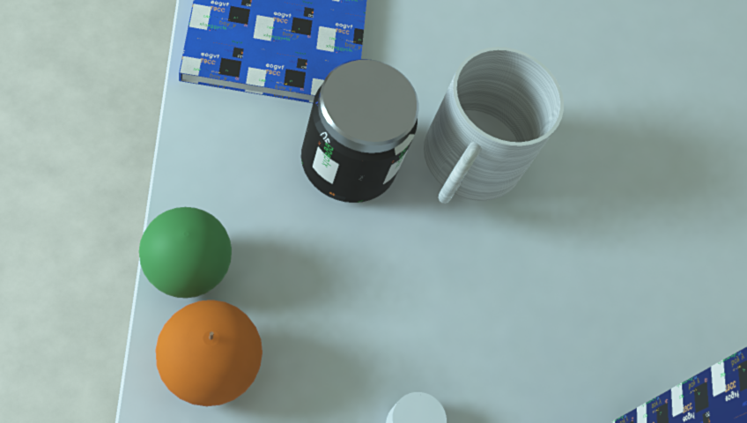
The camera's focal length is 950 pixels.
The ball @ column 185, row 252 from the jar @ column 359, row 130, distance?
152 mm

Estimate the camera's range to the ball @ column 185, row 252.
664 mm

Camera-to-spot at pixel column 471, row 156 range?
719 mm

